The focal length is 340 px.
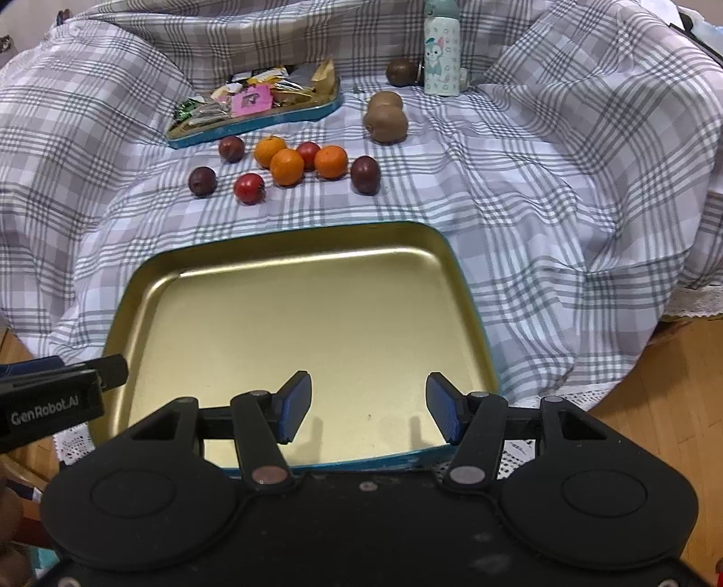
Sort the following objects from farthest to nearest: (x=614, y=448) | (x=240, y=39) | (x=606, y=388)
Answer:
(x=240, y=39) > (x=606, y=388) > (x=614, y=448)

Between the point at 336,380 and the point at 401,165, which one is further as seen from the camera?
the point at 401,165

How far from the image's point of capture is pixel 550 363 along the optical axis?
0.749 feet

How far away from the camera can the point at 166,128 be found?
0.483 metres

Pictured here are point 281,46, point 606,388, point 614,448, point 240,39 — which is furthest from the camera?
point 281,46

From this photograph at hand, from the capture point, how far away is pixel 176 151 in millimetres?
446

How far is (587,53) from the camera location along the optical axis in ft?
0.961

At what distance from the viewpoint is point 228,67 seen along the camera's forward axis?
0.523 metres

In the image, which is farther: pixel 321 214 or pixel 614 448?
pixel 321 214

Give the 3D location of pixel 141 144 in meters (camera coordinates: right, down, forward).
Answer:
(-0.397, -0.265, 0.441)

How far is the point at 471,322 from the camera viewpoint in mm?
257

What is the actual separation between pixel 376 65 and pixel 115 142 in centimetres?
50.3

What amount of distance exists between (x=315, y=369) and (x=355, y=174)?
7.87 inches

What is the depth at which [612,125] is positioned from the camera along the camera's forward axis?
279 millimetres

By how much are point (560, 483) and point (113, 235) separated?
0.482 m

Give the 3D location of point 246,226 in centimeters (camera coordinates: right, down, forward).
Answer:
(-12.7, -7.3, 32.2)

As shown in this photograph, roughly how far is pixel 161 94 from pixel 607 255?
0.777m

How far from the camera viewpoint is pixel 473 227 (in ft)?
1.016

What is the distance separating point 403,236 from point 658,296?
0.265 meters

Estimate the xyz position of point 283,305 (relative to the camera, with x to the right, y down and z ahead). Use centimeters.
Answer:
(-7.7, 0.7, 29.0)

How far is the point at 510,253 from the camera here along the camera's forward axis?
0.989 feet

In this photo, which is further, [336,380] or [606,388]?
[606,388]

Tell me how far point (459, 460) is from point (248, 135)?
1.613 feet
